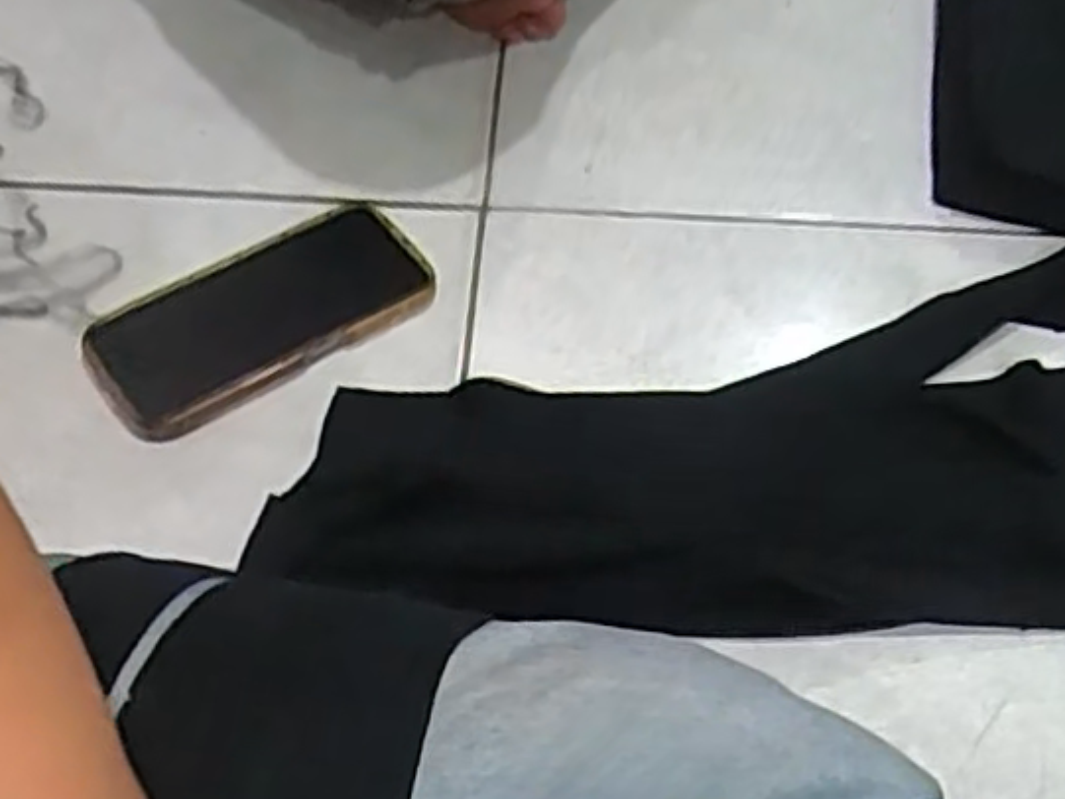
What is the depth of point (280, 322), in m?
0.586
